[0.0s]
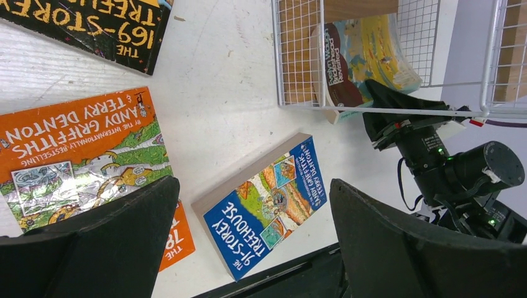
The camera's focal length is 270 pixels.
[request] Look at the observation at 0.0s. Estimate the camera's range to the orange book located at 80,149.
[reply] about 23.2 centimetres
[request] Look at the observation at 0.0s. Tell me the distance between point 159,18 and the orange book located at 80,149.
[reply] about 14.2 centimetres
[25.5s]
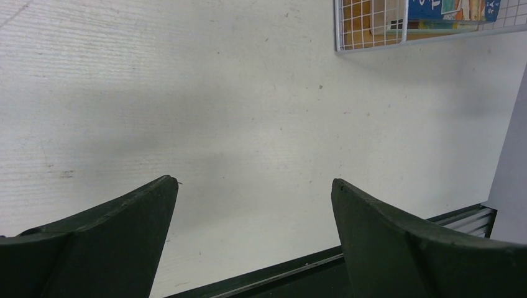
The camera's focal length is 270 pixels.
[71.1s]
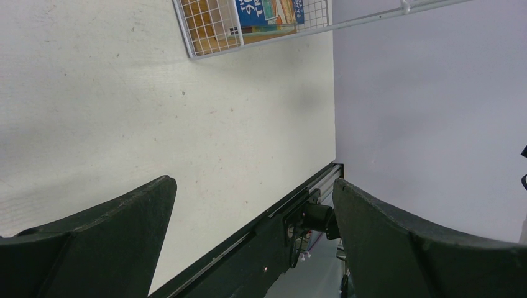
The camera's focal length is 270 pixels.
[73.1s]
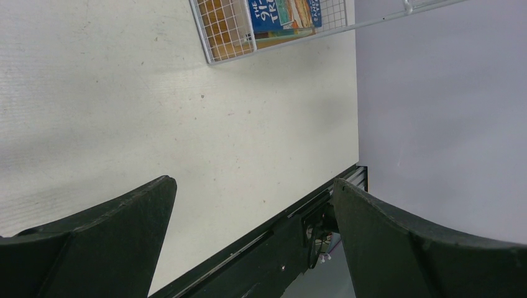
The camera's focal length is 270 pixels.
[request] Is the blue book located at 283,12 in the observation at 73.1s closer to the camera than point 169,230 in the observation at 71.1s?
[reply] no
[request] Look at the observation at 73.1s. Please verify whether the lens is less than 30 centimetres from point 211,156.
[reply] no
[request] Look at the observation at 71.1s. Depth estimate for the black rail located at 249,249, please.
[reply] about 46.3 centimetres
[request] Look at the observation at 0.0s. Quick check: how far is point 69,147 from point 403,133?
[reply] about 40.4 centimetres
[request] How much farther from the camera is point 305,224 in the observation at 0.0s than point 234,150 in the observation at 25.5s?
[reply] 19.9 centimetres
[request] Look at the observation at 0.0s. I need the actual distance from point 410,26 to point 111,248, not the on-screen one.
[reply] about 66.5 centimetres
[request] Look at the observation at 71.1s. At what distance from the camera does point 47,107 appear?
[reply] about 21.4 centimetres
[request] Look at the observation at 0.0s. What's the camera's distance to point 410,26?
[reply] about 56.0 centimetres
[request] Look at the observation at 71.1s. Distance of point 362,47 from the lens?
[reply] about 76.0 centimetres
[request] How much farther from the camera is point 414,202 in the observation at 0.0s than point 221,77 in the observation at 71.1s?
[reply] 33.7 centimetres
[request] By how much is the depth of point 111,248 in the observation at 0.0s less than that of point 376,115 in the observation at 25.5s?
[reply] 28.3 centimetres
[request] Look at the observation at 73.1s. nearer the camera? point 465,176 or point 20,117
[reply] point 20,117
